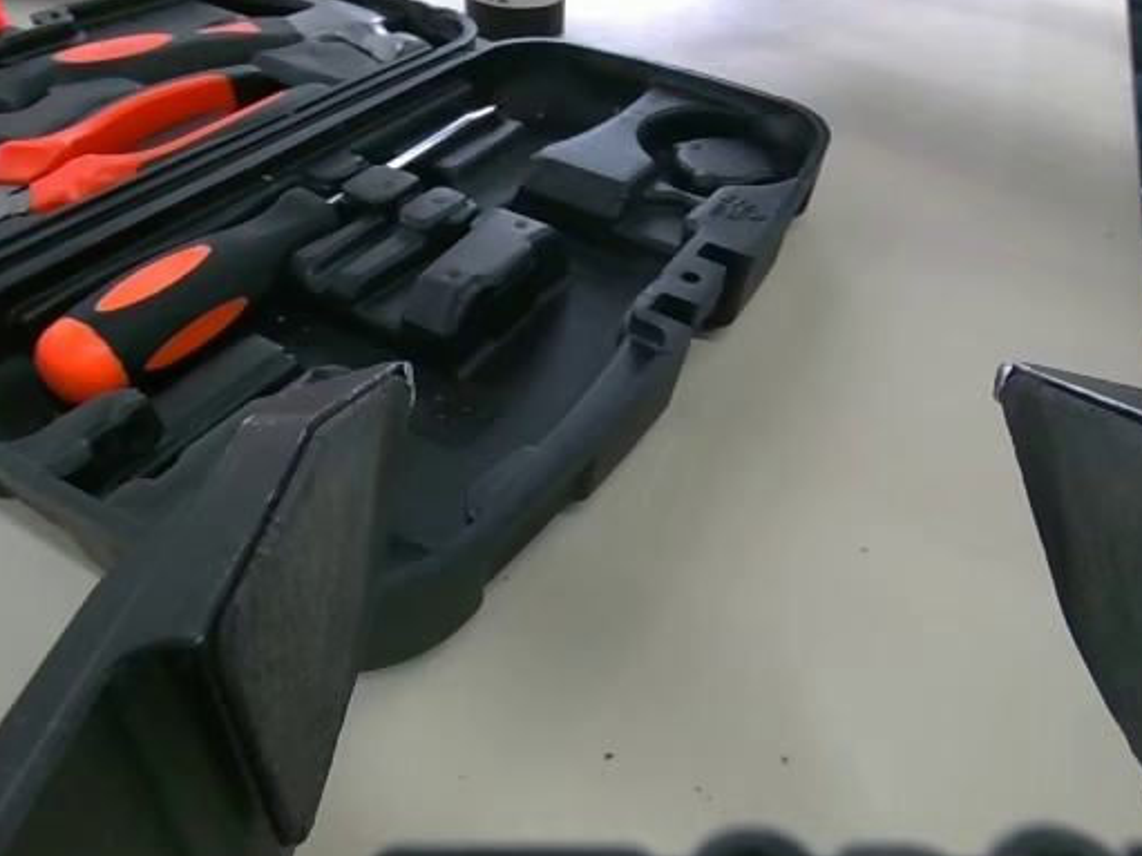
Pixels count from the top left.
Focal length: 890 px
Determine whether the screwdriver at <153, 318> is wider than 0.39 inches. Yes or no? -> Yes
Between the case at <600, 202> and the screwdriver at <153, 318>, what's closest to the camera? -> screwdriver
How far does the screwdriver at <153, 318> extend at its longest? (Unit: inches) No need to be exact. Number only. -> 3
